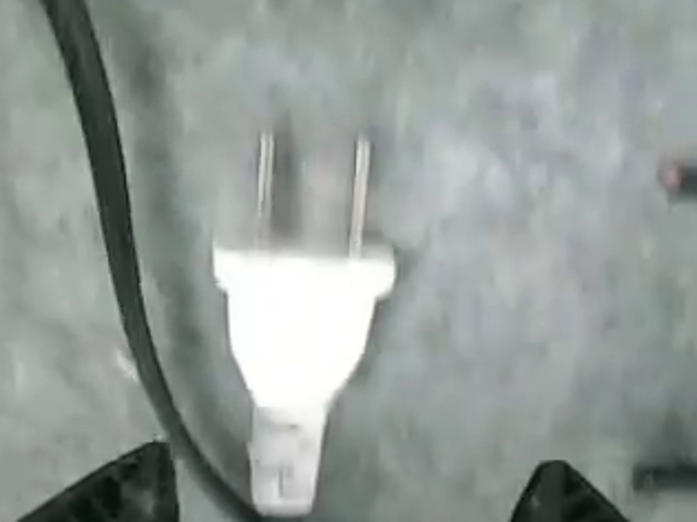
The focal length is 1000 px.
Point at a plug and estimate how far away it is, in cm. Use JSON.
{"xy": [297, 301], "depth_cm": 14.4}
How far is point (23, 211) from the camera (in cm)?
14.0
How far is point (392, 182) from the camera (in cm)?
14.1
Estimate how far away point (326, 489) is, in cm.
16.4
